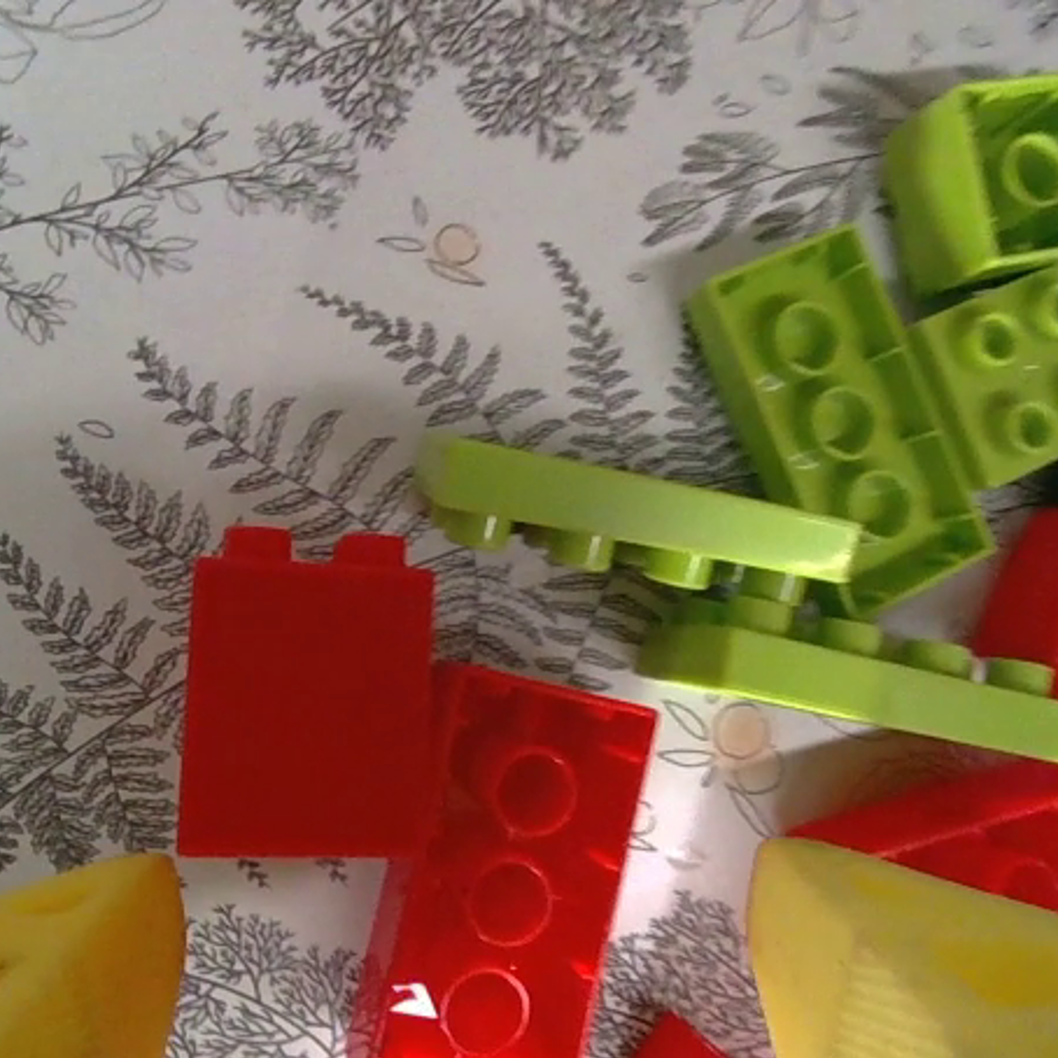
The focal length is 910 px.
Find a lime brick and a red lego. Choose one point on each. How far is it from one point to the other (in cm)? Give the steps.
Lime brick: at (1007, 180), depth ~ 15.5 cm
Red lego: at (490, 926), depth ~ 13.1 cm
Gap across the image ~ 14.9 cm
Depth gap = 15.5 - 13.1 = 2.4 cm
Straight-line distance = sqrt(gap across the image**2 + depth gap**2) = sqrt(14.9**2 + 2.4**2) = 15.1 cm
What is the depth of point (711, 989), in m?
0.16
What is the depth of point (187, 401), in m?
0.15
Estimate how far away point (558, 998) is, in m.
0.13
